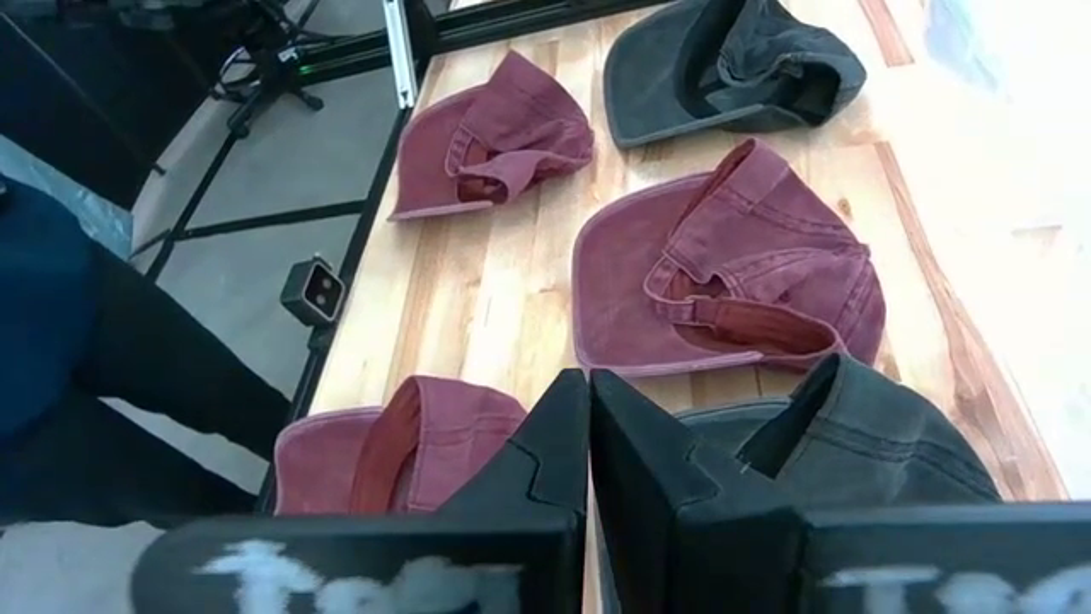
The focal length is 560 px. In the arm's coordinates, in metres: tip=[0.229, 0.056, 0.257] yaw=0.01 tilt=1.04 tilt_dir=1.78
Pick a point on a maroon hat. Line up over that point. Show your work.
Maroon hat: pixel (725, 280)
Spot straight below the gripper: (715, 610)
Offset right in the image ≈ 0.046 m
Offset up in the image ≈ 0.207 m
Image right, in the arm's axes = (cos(yaw), sin(yaw)) = (cos(0.01), sin(0.01)) = (1.000, 0.010)
Image up, in the arm's axes = (-sin(yaw), cos(yaw)) = (-0.010, 1.000)
Move = offset right × image right + offset up × image up = 0.046 × (1.000, 0.010) + 0.207 × (-0.010, 1.000) = (0.044, 0.207) m
Target = tip + move = (0.229, 0.056) + (0.044, 0.207) = (0.273, 0.263) m
Length of the move = √(0.044² + 0.207²) = 0.212 m
Already lined up (within 0.02 m)? 0.212 ≥ 0.02, so no
